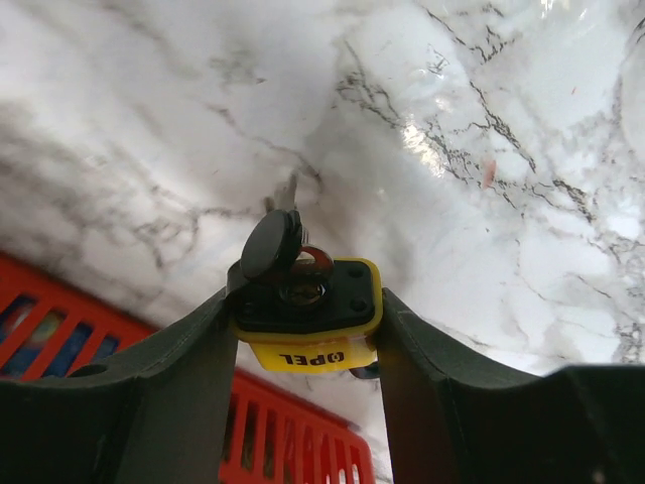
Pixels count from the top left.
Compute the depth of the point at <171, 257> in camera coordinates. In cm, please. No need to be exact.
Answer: Around 20cm.
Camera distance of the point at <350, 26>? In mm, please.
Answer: 129mm.
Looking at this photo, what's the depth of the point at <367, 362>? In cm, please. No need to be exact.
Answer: 13cm or so.
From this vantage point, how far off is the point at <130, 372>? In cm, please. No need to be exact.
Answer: 7cm from the camera.
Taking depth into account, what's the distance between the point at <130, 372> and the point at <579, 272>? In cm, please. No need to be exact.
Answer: I'd say 20cm.
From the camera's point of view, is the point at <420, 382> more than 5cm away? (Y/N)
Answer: Y
